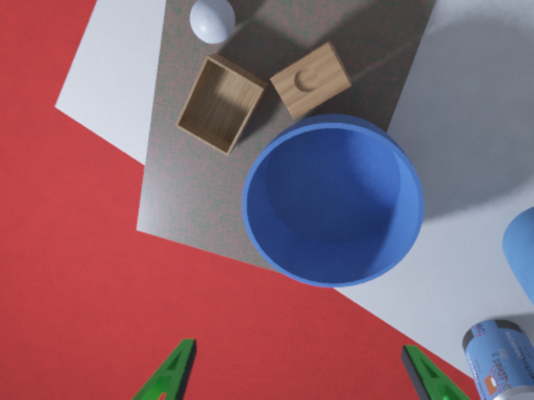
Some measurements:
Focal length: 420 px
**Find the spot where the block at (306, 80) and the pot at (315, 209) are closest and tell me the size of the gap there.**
around 0.2 in

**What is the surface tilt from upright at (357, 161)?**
around 90 deg

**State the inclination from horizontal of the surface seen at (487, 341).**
around 90 deg

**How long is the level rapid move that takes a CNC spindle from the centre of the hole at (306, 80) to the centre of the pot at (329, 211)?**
around 4.7 in

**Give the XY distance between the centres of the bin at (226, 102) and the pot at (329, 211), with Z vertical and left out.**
around 5.7 in

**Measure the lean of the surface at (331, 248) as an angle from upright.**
around 12 deg

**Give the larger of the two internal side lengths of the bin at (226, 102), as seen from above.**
around 3.0 in

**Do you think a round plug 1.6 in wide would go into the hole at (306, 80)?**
no

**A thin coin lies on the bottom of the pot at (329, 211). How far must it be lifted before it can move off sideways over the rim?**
around 2.9 in

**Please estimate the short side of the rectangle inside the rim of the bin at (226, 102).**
around 2.3 in

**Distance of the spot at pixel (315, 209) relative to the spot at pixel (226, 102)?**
around 6.0 in

